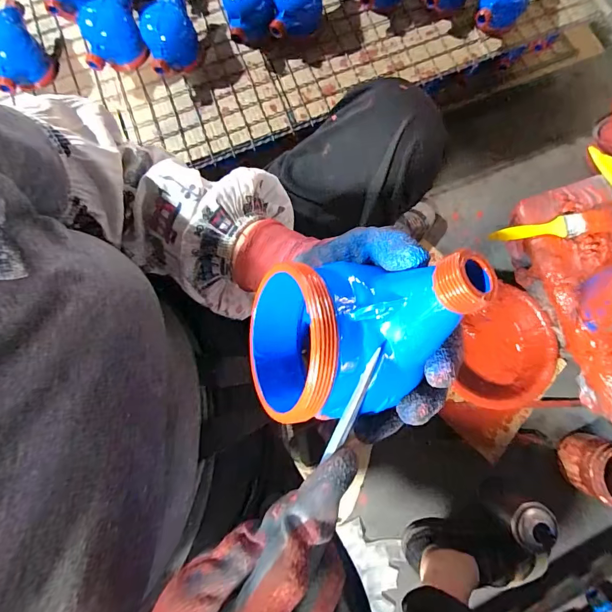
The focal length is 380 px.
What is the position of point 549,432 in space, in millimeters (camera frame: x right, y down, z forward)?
(471, 238, 704)

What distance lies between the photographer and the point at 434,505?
71.7 centimetres

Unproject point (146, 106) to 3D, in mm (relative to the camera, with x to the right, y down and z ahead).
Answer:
(-267, -347, 659)

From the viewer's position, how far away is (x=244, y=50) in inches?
25.81

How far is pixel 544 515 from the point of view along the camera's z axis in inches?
21.38

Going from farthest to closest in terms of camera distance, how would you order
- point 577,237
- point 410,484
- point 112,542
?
point 410,484, point 577,237, point 112,542

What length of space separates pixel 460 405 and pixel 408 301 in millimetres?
628

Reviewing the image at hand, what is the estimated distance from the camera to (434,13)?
2.062 ft

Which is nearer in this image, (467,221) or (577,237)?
(577,237)

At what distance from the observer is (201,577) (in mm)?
187

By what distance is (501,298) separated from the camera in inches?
27.02

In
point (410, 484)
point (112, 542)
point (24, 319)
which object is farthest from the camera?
point (410, 484)

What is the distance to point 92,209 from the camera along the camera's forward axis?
280mm

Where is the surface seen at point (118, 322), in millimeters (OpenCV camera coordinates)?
(-97, 7, 218)

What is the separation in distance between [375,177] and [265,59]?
46.9 centimetres

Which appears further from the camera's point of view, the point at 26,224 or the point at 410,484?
the point at 410,484

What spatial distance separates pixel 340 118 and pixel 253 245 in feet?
0.55

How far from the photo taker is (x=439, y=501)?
722mm

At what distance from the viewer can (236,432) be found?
12.71 inches

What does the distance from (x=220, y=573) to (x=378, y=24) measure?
0.80 m

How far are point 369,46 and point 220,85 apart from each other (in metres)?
0.27

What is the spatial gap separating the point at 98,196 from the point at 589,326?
2.093 ft
